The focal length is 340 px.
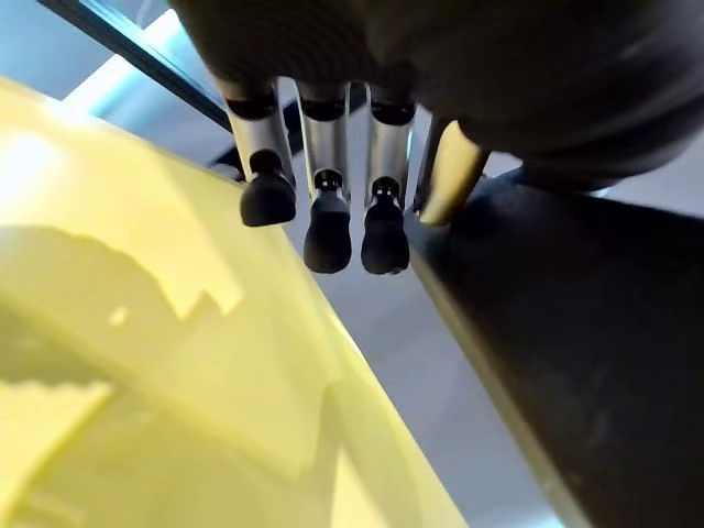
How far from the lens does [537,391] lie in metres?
0.080

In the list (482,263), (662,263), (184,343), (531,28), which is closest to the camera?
(531,28)

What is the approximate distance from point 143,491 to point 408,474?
0.294 m

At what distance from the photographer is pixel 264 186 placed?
0.107 metres

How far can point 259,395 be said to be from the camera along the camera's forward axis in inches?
8.51

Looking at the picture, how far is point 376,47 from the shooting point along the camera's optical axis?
5.6 cm

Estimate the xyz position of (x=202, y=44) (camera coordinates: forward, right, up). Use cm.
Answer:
(6.4, -2.9, 4.5)

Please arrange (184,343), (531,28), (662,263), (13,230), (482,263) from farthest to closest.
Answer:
(184,343)
(13,230)
(482,263)
(662,263)
(531,28)

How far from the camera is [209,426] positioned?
169 mm

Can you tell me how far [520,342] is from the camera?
0.286 feet

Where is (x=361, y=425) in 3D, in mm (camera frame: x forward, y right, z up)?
(320, 2, -132)

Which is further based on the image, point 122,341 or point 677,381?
point 122,341

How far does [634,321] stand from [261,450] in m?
0.184

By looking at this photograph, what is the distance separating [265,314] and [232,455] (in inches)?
5.04

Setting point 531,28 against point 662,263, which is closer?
point 531,28

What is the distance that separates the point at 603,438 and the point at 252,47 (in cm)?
9.8

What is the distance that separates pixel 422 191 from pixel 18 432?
14.9 centimetres

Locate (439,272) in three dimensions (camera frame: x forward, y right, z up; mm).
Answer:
(113, 26, 4)

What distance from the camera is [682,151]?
0.065m

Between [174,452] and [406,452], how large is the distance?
29.8 centimetres

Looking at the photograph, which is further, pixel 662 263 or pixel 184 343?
pixel 184 343

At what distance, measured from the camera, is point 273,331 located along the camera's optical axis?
0.276m

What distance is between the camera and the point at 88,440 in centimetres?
12.0
